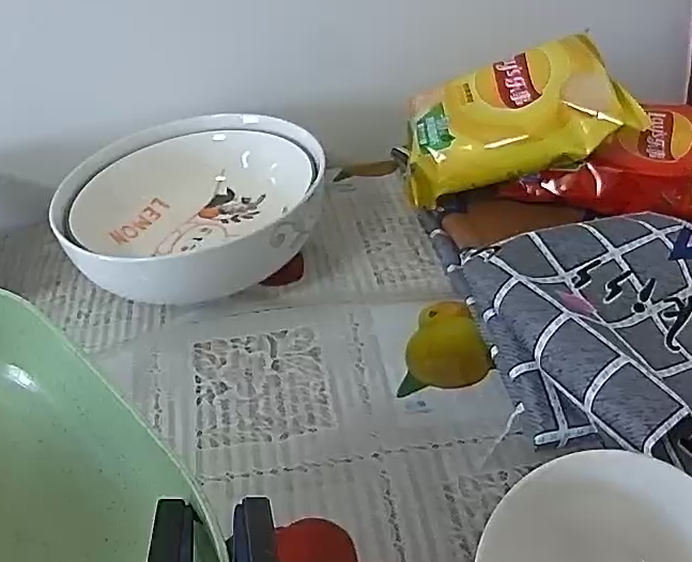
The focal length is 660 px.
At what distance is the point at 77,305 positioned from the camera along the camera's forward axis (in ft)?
1.48

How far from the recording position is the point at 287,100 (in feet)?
1.81

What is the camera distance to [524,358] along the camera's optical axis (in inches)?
13.78

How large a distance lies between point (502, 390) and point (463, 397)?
0.080 ft

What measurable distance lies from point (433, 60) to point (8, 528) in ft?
1.71

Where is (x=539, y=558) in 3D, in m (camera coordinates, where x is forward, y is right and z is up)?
(0.259, 0.088, -0.115)

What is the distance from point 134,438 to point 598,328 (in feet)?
0.86

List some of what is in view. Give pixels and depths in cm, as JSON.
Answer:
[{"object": "folded checked cloth", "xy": [679, 339], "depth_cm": 35.3}]

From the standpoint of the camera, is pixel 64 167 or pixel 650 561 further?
pixel 64 167

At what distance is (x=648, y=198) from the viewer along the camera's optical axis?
448 mm

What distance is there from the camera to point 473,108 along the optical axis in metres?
0.47

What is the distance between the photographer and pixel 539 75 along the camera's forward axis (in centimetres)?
45.3

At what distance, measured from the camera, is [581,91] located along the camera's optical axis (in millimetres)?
428

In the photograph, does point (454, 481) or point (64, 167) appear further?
point (64, 167)

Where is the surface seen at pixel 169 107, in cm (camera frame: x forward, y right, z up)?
(53.2, -14.4, 15.0)

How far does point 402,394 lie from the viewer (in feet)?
1.22

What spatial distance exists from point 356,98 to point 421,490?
361 millimetres

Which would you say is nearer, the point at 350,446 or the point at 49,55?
the point at 350,446
